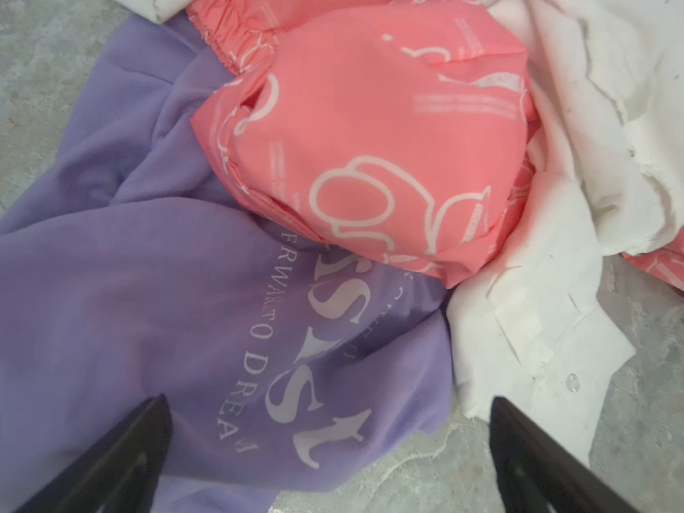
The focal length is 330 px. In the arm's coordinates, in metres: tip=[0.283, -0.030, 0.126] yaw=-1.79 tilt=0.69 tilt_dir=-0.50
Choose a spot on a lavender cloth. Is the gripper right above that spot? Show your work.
Lavender cloth: at (280, 387)
Going straight down, the gripper lands at: (295, 371)
Gap right in the image ≈ -0.007 m
Gap up in the image ≈ -0.006 m
Image right, in the arm's axes = (cos(yaw), sin(yaw)) = (cos(-1.79), sin(-1.79)) = (-0.217, -0.976)
Image up, in the arm's axes = (-sin(yaw), cos(yaw)) = (0.976, -0.217)
Move = gap right × image right + gap up × image up = -0.007 × (-0.217, -0.976) + (-0.006) × (0.976, -0.217) = (-0.004, 0.008) m
New position = tip + move = (0.283, -0.030) + (-0.004, 0.008) = (0.279, -0.022) m
Length of the move = √((-0.004)² + 0.008²) = 0.009 m
Lined up (within 0.02 m)? 0.009 < 0.02, so yes
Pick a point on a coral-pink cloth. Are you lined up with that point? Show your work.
Coral-pink cloth: at (365, 133)
Going straight down, the gripper lands at: (295, 371)
Gap right in the image ≈ 0.010 m
Gap up in the image ≈ 0.078 m
Image right, in the arm's axes = (cos(yaw), sin(yaw)) = (cos(-1.79), sin(-1.79)) = (-0.217, -0.976)
Image up, in the arm's axes = (-sin(yaw), cos(yaw)) = (0.976, -0.217)
Move = gap right × image right + gap up × image up = 0.010 × (-0.217, -0.976) + 0.078 × (0.976, -0.217) = (0.074, -0.027) m
New position = tip + move = (0.283, -0.030) + (0.074, -0.027) = (0.357, -0.057) m
Length of the move = √(0.074² + (-0.027)²) = 0.079 m
Lined up (within 0.02 m)? 0.079 ≥ 0.02, so no
